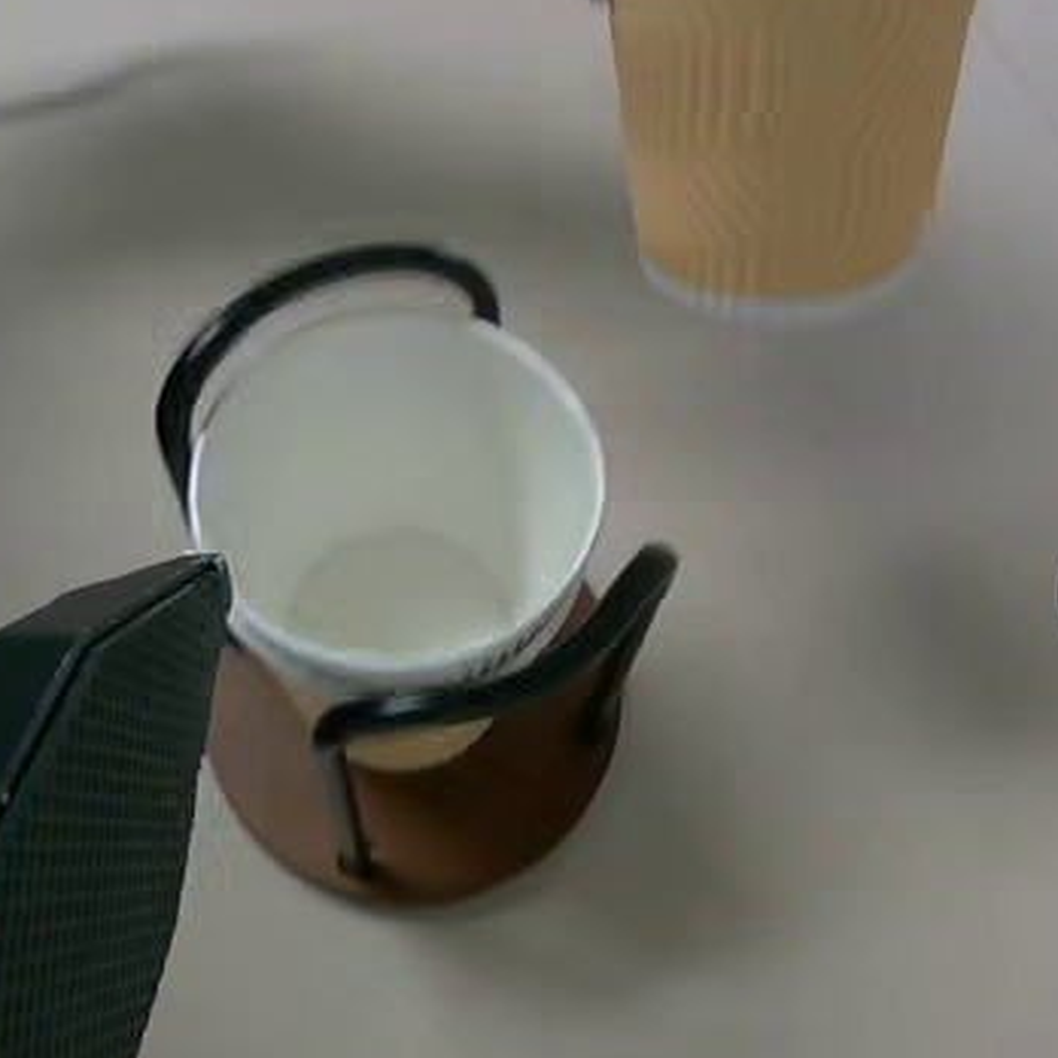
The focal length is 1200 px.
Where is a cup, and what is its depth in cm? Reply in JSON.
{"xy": [451, 530], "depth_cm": 27.2}
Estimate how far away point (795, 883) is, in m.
0.285
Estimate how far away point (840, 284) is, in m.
0.239
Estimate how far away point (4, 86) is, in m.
0.387
